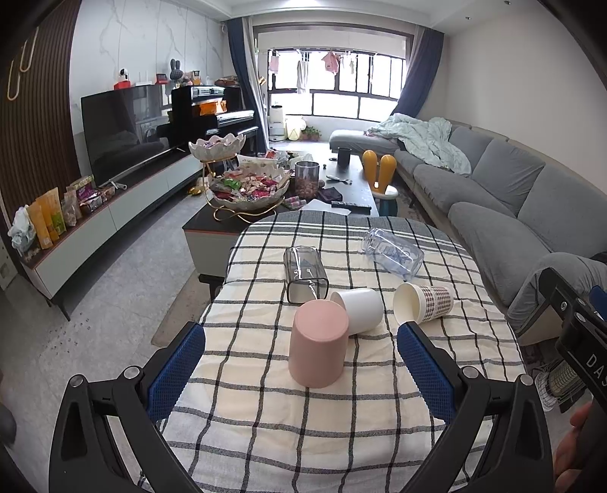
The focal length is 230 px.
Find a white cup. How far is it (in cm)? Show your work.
Position in the image: (360, 310)
Edges: (353, 288), (362, 333)
Span in pixels = √((362 - 353)² + (333 - 288)²) = 46 px
Physical span ≈ 6.5 cm
Depth = focal length × physical span / span in pixels = 230 × 6.5 / 46 = 32.5 cm
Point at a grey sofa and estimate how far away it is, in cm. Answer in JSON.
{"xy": [493, 212], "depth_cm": 93.7}
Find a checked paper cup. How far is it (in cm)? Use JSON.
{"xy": [423, 303], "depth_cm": 30.3}
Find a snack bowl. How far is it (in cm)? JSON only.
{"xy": [247, 188], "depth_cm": 76.2}
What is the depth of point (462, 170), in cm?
157.2
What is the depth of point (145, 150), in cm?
159.3
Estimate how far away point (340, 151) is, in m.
1.39
